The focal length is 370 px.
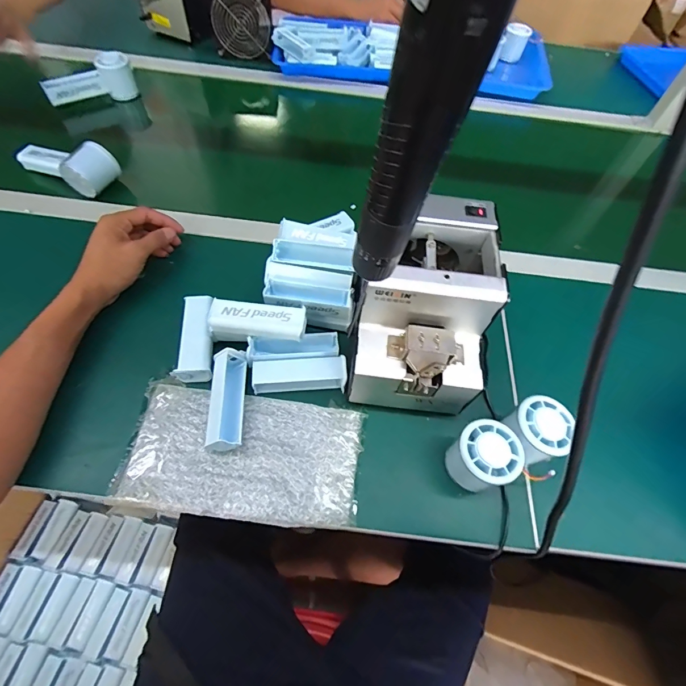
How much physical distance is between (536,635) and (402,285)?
0.744 m

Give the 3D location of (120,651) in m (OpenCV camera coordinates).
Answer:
(-0.375, 0.520, 0.622)

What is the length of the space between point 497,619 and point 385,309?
70.6 cm

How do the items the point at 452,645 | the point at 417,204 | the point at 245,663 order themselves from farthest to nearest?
the point at 452,645 → the point at 245,663 → the point at 417,204

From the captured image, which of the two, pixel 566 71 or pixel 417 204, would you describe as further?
pixel 566 71

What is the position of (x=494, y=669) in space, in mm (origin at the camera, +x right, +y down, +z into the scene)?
(337, 727, 822)

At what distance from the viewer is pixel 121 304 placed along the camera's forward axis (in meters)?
0.447

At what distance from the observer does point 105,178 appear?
22.11 inches

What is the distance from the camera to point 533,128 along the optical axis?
85.1 cm

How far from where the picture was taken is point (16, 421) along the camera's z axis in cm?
34.5

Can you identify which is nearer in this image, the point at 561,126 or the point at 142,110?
the point at 142,110

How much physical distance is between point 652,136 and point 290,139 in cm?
86.0

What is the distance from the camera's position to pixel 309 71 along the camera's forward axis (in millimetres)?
782

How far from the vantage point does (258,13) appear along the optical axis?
29.61 inches

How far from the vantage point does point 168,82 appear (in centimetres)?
73.1

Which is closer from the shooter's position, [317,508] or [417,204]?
[417,204]

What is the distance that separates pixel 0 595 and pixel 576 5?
1.758 metres

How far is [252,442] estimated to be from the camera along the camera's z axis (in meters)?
0.380

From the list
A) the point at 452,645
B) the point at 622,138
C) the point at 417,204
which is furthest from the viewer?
the point at 622,138

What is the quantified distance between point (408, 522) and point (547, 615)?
0.558m

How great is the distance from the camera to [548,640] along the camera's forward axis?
2.168ft

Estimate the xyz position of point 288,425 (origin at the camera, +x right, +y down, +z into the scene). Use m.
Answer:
(-0.058, 0.088, 0.393)
